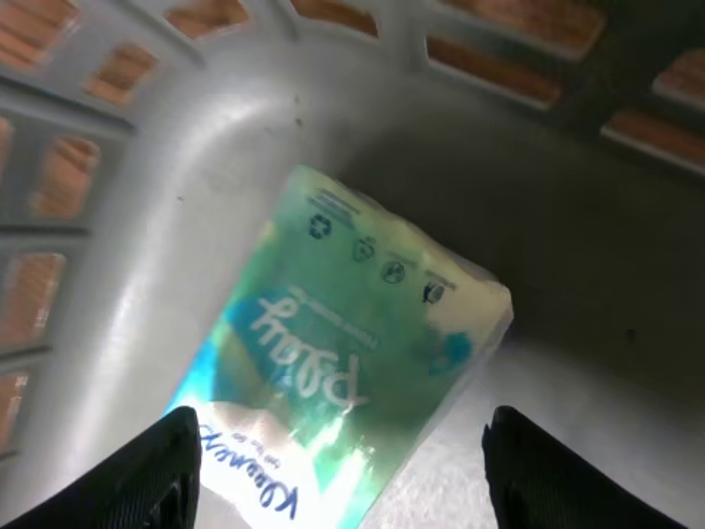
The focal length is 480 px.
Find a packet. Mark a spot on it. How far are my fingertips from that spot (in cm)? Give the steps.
Where the fingertips would meet: at (334, 434), depth ~ 9.5 cm
Packet: at (362, 321), depth ~ 9.2 cm
Ahead = object depth - fingertip depth = 9.2 - 9.5 = -0.3 cm
Right of the fingertips ~ 0.5 cm
Down from the fingertips ~ -2.3 cm
Total distance = sqrt(ahead**2 + right**2 + down**2) = sqrt((-0.3)**2 + 0.5**2 + (-2.3)**2) = 2.4 cm
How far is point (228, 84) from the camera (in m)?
0.12
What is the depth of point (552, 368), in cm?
11.2
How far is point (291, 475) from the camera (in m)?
0.10
